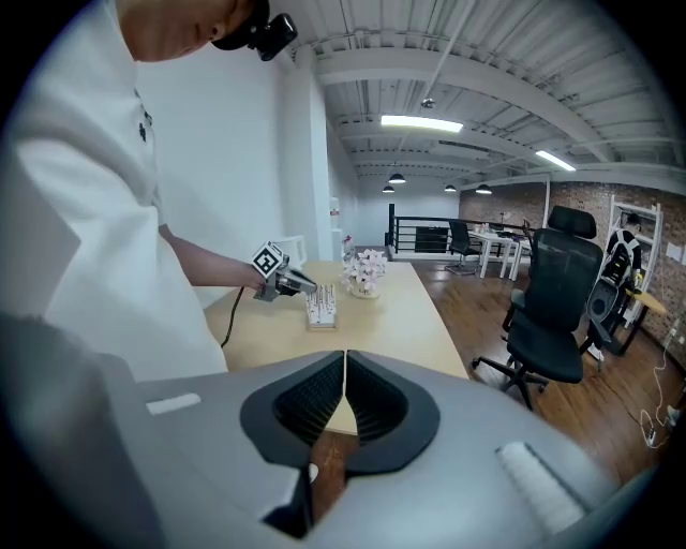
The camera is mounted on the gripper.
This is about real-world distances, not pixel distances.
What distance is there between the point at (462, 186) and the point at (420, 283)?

around 606.4 centimeters

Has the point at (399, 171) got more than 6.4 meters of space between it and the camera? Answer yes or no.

no

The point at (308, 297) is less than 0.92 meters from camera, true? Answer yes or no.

yes

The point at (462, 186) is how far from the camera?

around 450.3 centimeters

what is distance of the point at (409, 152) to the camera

around 396.0 centimeters

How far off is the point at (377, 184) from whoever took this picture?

around 494.8 centimeters

